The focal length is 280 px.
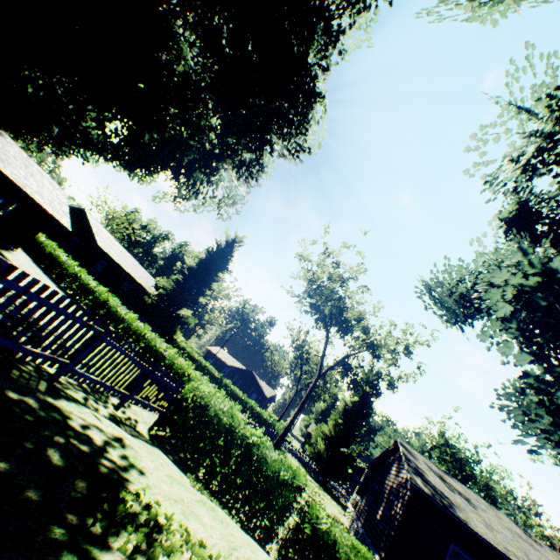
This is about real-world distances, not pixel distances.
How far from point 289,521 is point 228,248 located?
121ft

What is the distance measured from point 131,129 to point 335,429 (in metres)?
37.3

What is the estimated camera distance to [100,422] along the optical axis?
5.06 m

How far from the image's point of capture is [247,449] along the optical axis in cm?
868

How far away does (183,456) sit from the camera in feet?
29.0

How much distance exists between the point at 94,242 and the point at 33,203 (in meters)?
11.7

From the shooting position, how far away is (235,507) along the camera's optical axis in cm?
805

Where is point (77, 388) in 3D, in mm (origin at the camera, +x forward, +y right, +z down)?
(7086, -5126, 2757)

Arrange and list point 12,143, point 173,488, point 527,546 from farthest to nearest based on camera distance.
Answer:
1. point 12,143
2. point 527,546
3. point 173,488

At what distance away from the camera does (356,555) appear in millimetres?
7148

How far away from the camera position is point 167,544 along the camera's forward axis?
2.76 meters

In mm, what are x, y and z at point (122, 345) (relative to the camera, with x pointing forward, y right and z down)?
(6582, -3692, 1532)

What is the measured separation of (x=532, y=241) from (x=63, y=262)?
31003 mm

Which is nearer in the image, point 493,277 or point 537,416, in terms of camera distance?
point 493,277

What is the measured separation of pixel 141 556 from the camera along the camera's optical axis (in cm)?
245

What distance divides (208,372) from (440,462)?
137 feet

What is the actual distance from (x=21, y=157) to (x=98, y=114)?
34.2ft

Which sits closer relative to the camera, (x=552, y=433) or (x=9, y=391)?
(x=9, y=391)

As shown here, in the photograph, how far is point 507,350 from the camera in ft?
30.7

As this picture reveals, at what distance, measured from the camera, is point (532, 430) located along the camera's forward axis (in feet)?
39.4

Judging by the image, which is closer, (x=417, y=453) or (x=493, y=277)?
(x=493, y=277)

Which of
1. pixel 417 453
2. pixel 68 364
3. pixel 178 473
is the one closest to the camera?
pixel 68 364

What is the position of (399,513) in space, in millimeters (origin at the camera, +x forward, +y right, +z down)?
(13500, 5759, 11243)
